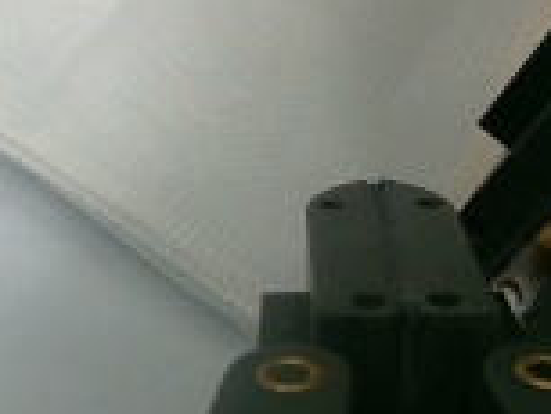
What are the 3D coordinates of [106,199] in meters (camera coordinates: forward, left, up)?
(0.120, 0.025, 0.001)

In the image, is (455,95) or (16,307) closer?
(16,307)

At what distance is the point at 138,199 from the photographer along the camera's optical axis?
0.395 ft

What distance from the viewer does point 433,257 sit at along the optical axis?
0.073m

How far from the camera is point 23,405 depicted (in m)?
0.103

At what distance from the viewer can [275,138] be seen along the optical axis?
0.128 metres

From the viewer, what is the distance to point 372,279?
0.068 metres

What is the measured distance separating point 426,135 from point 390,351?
7.1cm

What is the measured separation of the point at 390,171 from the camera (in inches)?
4.67

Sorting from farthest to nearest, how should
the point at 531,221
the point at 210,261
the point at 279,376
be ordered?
the point at 210,261 > the point at 531,221 > the point at 279,376

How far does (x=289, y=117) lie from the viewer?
131 millimetres

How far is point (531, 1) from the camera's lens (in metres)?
0.145

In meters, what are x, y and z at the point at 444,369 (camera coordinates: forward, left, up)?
(0.063, -0.014, -0.013)

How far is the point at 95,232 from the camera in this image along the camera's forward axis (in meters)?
0.117

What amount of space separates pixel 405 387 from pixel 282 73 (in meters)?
0.081

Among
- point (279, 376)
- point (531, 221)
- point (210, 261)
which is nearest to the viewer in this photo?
point (279, 376)

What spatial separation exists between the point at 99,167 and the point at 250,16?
0.131 ft

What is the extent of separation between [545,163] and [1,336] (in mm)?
75

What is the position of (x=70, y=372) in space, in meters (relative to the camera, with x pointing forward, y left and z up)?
(0.106, 0.028, -0.022)

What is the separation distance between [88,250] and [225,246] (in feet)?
0.065

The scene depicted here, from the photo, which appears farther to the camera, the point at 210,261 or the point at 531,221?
the point at 210,261

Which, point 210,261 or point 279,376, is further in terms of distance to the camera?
point 210,261
